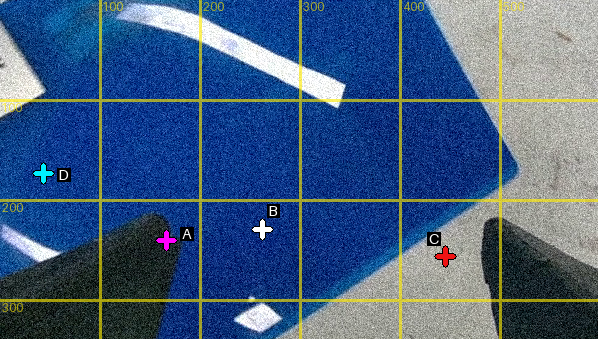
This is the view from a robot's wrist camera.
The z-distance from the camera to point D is 31.4 cm.
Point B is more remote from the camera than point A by 18.0 cm.
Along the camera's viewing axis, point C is 33.4 cm out.
